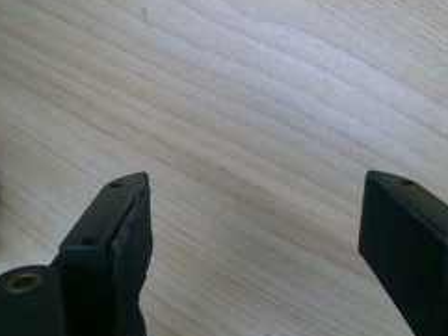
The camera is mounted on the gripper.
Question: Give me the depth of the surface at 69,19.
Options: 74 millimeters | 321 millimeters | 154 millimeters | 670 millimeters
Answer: 154 millimeters

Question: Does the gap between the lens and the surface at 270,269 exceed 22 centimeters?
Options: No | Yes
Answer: No

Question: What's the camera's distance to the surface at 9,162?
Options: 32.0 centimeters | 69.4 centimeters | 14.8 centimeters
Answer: 14.8 centimeters

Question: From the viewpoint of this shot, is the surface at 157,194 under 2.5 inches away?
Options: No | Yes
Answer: No

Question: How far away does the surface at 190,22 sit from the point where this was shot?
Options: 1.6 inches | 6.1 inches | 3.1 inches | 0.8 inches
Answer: 6.1 inches

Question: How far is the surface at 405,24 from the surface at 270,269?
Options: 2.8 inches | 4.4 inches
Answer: 4.4 inches

